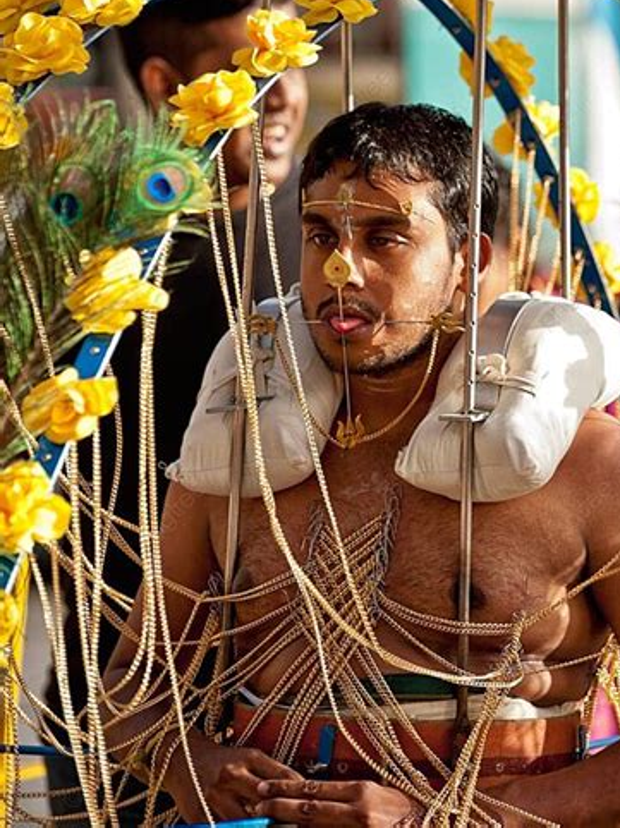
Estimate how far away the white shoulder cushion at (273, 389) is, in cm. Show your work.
Edge pixels: (297, 291), (222, 497)
Physical size ≈ 32.1 cm
Size in pixels = √((297 − 222)² + (497 − 291)²) = 219 px
Focal length ≈ 3290 px
Depth = focal length × physical size ÷ size in pixels = 3290 × 32.1 ÷ 219 = 482.2 cm
